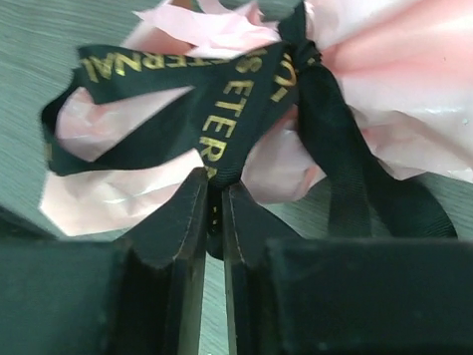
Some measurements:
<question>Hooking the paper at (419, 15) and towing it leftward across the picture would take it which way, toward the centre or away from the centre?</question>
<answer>toward the centre</answer>
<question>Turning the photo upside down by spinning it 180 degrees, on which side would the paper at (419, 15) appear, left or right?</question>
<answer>left</answer>
